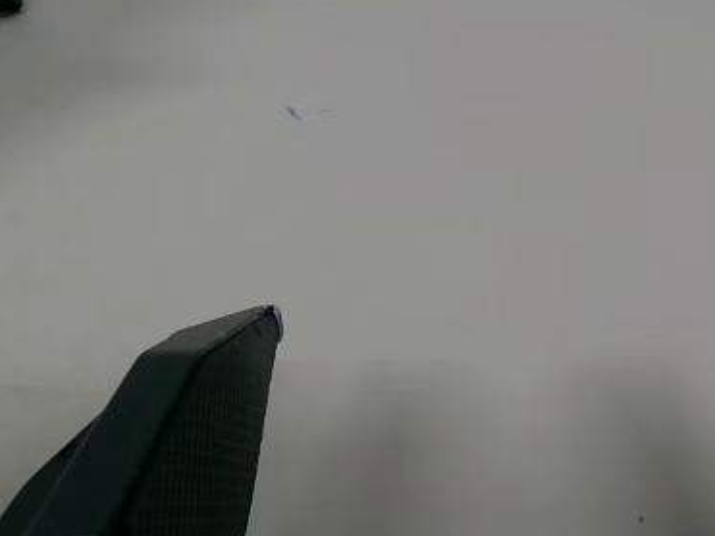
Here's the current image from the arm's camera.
Quick one: the spot at pixel (191, 405) nearer the lens than the spot at pixel (536, 402)? Reply YES or NO.
=> YES.
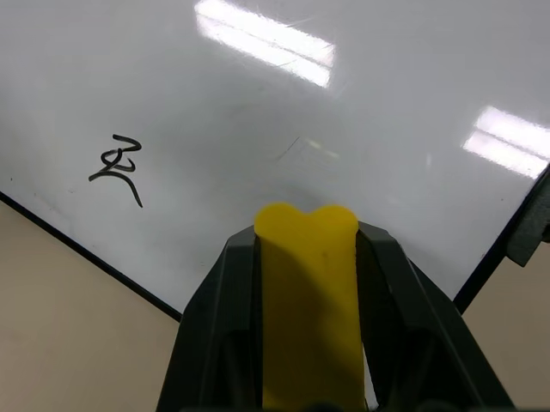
Quick one: the spot at pixel (167, 29) nearer the lens than the spot at pixel (386, 269)? Reply YES or NO.
=> NO.
